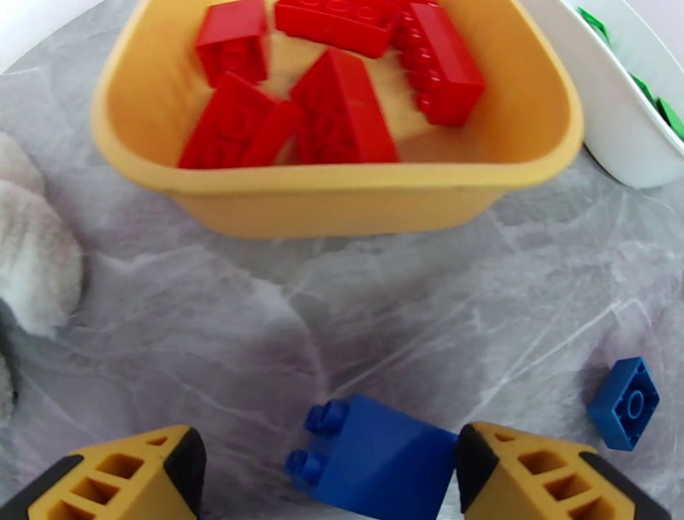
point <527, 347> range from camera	5.2 inches.
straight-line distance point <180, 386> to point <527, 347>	5.6 inches.
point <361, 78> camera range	4.9 inches.
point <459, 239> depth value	5.7 inches.
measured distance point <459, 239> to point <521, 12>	4.2 inches.
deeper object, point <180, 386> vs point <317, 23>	Point <317, 23>.
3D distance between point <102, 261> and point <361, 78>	5.3 inches.
